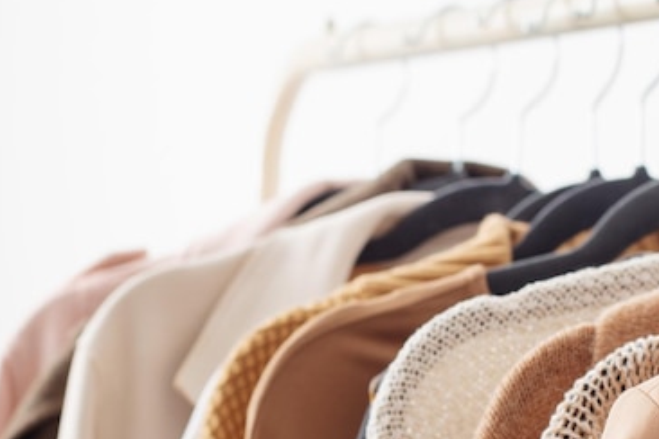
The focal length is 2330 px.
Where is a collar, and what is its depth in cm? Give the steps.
Position in the image: (287, 277)
Edges: (175, 378), (427, 193)
Size in pixels = sqrt((427 - 175)^2 + (378 - 193)^2) = 313 px
Real size: about 17.0 cm
Depth = focal length * real size / size in pixels = 2330 * 17.0 / 313 = 126.5 cm
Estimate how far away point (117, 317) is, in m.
1.241
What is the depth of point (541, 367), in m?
0.969
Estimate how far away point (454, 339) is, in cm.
102.4
